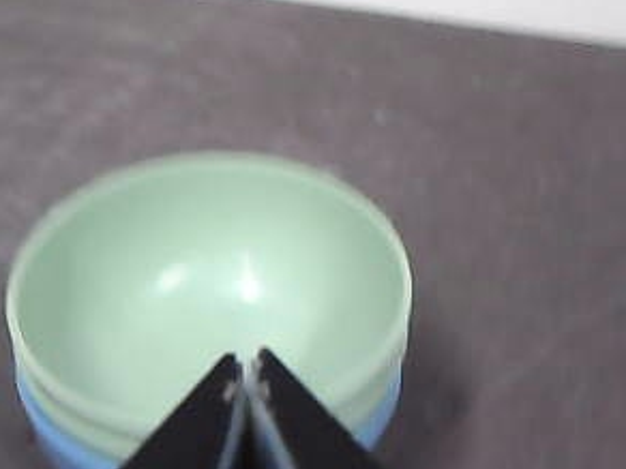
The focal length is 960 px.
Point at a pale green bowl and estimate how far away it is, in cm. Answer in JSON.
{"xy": [181, 260], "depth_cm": 38.9}
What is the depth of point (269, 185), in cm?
37.6
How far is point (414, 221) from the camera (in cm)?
51.7
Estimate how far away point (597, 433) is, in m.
0.39
